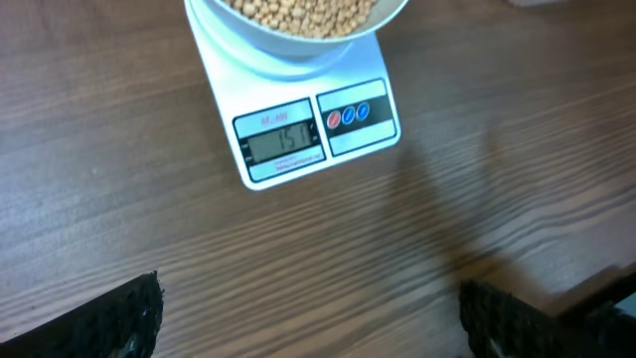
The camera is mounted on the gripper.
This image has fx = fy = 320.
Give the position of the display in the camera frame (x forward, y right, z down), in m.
(0.271, -0.028, -0.034)
